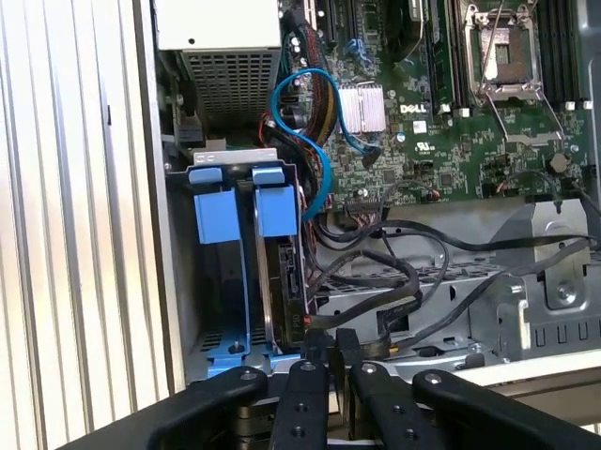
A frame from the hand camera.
Prompt: Length of the straight line joining the surface at [484, 301] and the disk at [286, 273] in centimetres?
Response: About 14.6 cm.

Prompt: Length of the straight line joining the surface at [335, 213] and the surface at [102, 390] in centimetres?
Response: About 26.8 cm.

Prompt: Length of the straight line joining the surface at [215, 397] and the surface at [282, 256] in centimetres?
Response: About 11.0 cm.

Prompt: Length of the straight line joining the surface at [519, 232] and the surface at [466, 35] in centimetres?
Response: About 20.5 cm.

Prompt: Depth of the surface at [519, 232] from the viewer in centimetres?
Response: About 29.6 cm.

Prompt: Distance of the surface at [484, 301] from the lens in centimetres?
Response: About 25.6 cm.

Prompt: whether the surface at [282, 256] is farther from the viewer than the surface at [335, 213]
Response: No.

